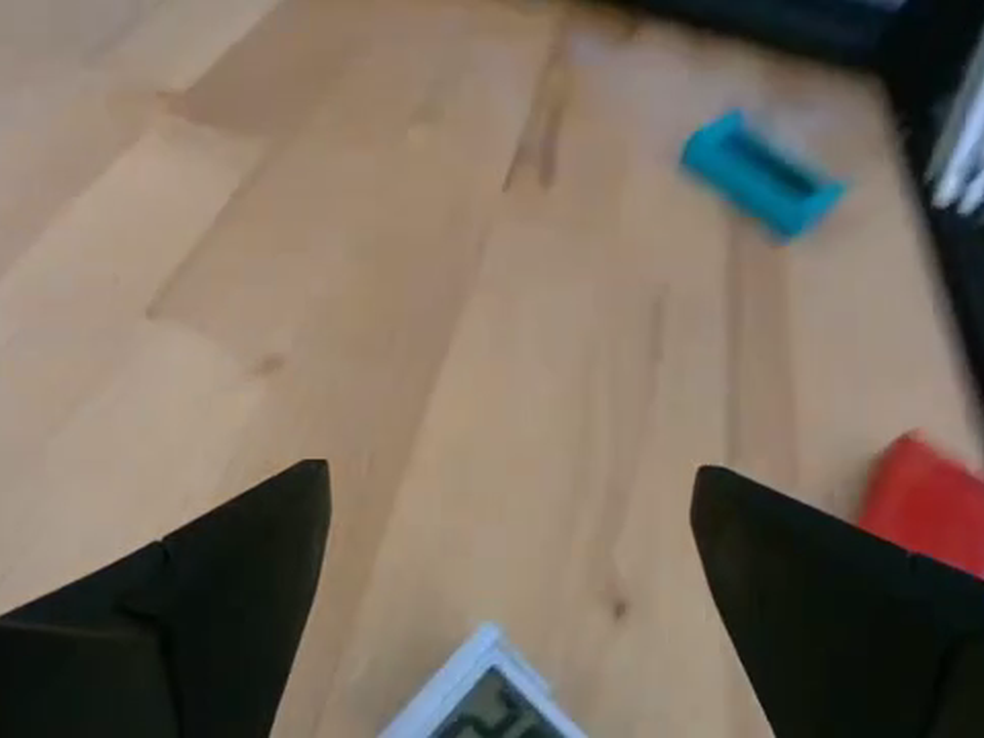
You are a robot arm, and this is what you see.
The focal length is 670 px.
Should the TCP slide left or right to align with the red block seen at (944,513)?
Answer: Right.
Report the depth value at the red block seen at (944,513).
Answer: Around 188 mm.
Using the camera on my hand, how far up or down is the red block seen at (944,513) from where I point?
Answer: 46 mm down.
